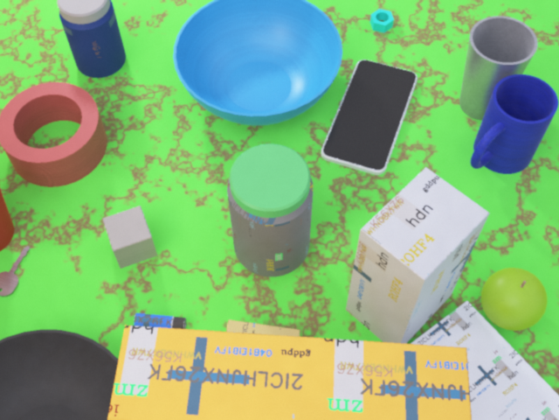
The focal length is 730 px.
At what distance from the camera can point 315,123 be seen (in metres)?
0.859

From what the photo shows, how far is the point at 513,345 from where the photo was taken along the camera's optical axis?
0.718 meters

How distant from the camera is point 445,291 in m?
0.696

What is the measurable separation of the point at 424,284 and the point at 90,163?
0.414m

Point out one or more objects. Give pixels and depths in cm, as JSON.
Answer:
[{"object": "block", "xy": [129, 237], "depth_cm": 73.3}, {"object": "nut", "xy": [383, 17], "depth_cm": 93.9}, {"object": "box", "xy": [412, 256], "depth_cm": 58.3}]

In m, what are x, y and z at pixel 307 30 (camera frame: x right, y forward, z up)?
(0.034, 0.885, 0.217)

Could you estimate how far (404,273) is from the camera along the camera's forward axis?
590 millimetres

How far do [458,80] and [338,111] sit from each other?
0.512 ft

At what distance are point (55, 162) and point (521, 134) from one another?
489mm

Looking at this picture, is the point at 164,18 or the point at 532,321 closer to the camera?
the point at 532,321

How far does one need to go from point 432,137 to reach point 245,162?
27.6 centimetres

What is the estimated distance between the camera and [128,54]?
91.7cm

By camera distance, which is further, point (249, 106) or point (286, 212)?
point (249, 106)

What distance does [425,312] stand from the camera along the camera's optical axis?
0.687 meters

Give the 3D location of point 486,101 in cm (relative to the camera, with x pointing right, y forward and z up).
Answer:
(23.2, 82.6, 12.1)

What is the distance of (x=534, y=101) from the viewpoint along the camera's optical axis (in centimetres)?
79.7

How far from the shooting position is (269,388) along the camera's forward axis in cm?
39.5

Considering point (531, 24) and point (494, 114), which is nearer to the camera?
point (494, 114)
